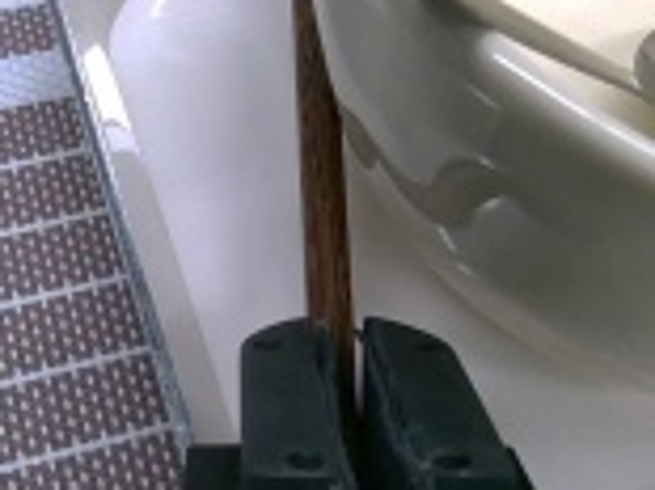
**Question:** What's the 3D distance point 399,175 to point 407,280 (centimetres)? Leave out the unit.
**Answer:** 3.1

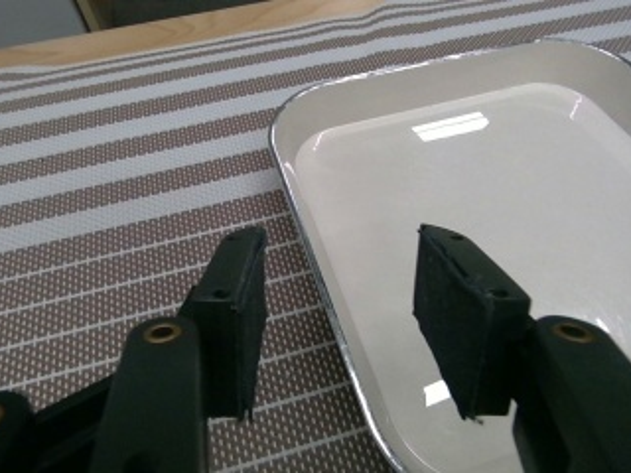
**Question:** What's the 3D distance point 267,332 to point 50,56 (centimetres)? Leave out the unit.
**Answer:** 23.1

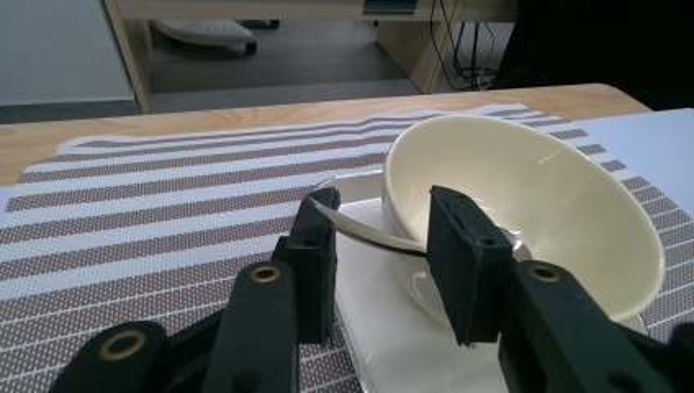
**Question:** What's the 3D distance point 319,130 to point 133,31 (centimetres)? Leave out the unit.
**Answer:** 121.3

